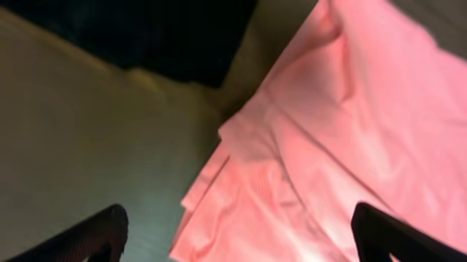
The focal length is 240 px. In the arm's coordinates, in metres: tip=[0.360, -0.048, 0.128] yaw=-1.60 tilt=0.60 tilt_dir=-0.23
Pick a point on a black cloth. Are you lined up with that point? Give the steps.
Black cloth: at (174, 36)
Spot straight below the gripper: (215, 184)
Offset right in the picture ≈ -0.043 m
Offset up in the picture ≈ 0.143 m
Picture right, in the arm's axes = (cos(yaw), sin(yaw)) = (cos(-1.60), sin(-1.60)) = (-0.029, -1.000)
Picture up, in the arm's axes = (-sin(yaw), cos(yaw)) = (1.000, -0.029)
Move = offset right × picture right + offset up × picture up = -0.043 × (-0.029, -1.000) + 0.143 × (1.000, -0.029) = (0.144, 0.039) m
Goal = tip + move = (0.360, -0.048) + (0.144, 0.039) = (0.504, -0.009) m
Distance to move = √(0.144² + 0.039²) = 0.149 m
Lined up (within 0.02 m)? 0.149 ≥ 0.02, so no
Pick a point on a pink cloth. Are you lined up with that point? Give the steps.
Pink cloth: at (346, 135)
Spot straight below the gripper: (215, 184)
Offset right in the picture ≈ 0.138 m
Offset up in the picture ≈ 0.050 m
Picture right, in the arm's axes = (cos(yaw), sin(yaw)) = (cos(-1.60), sin(-1.60)) = (-0.029, -1.000)
Picture up, in the arm's axes = (-sin(yaw), cos(yaw)) = (1.000, -0.029)
Move = offset right × picture right + offset up × picture up = 0.138 × (-0.029, -1.000) + 0.050 × (1.000, -0.029) = (0.046, -0.139) m
Goal = tip + move = (0.360, -0.048) + (0.046, -0.139) = (0.406, -0.187) m
Distance to move = √(0.046² + (-0.139)²) = 0.146 m
Lined up (within 0.02 m)? 0.146 ≥ 0.02, so no
